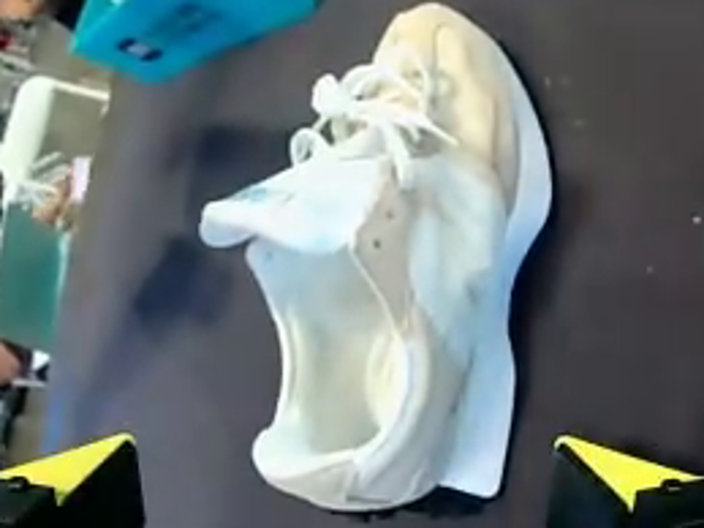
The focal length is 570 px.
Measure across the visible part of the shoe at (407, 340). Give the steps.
Physical span: about 21.7 cm
Endpoints: (344, 73), (443, 489)
Span in the image = sqrt((443 - 344)^2 + (489 - 73)^2) = 428 px
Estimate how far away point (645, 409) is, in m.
0.23
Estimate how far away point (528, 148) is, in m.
0.29
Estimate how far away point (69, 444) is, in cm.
76.0
